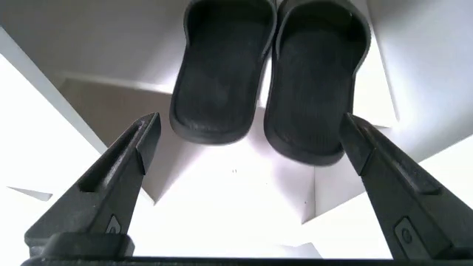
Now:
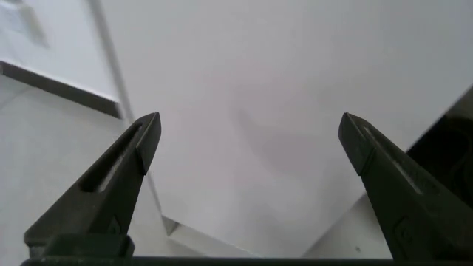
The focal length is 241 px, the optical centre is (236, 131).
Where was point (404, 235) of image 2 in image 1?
on the gripper
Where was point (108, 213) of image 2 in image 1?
on the gripper
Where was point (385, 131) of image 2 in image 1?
out of view
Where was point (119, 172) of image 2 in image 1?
on the gripper
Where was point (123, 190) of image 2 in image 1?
on the gripper
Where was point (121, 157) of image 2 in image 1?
on the gripper
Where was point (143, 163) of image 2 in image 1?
on the gripper
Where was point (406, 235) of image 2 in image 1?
on the gripper
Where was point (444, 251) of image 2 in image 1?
on the gripper
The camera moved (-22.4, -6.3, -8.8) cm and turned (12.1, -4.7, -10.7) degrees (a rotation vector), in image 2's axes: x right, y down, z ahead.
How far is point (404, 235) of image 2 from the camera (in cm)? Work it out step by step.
In image 1: it moves with the camera, so can't triangulate
Estimated depth ≈ 7.9 cm
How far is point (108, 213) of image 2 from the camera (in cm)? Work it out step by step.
In image 1: it moves with the camera, so can't triangulate
Estimated depth ≈ 7.5 cm
